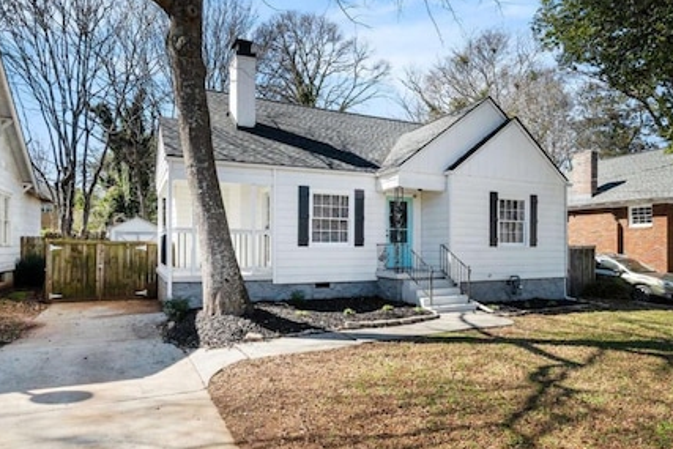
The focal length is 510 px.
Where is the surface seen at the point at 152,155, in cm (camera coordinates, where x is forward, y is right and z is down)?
(2797, -996, -382)

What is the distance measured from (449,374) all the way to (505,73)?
86.5ft

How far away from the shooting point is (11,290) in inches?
616

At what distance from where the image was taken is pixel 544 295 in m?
14.4

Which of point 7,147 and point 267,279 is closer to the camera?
point 267,279

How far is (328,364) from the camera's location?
7098mm

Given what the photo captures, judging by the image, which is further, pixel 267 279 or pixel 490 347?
pixel 267 279

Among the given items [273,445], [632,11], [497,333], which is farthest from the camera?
[632,11]

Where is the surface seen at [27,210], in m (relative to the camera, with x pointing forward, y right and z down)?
(19.07, -11.17, -0.56)

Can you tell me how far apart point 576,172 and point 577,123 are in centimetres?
971

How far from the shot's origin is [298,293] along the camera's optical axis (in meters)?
11.9

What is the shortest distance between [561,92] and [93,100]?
25.4 m

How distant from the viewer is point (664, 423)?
491 cm

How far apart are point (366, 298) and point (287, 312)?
2.96 metres

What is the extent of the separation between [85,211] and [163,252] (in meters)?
12.0

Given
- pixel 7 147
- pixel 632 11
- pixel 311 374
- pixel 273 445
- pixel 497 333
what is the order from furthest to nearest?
pixel 7 147 → pixel 632 11 → pixel 497 333 → pixel 311 374 → pixel 273 445

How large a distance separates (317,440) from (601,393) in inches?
134

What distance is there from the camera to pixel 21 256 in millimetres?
17441

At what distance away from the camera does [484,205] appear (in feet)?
44.1

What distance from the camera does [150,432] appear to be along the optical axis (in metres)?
4.96

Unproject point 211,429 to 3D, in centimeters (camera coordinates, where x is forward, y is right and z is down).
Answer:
(501, -117, 193)

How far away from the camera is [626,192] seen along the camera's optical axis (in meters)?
19.5
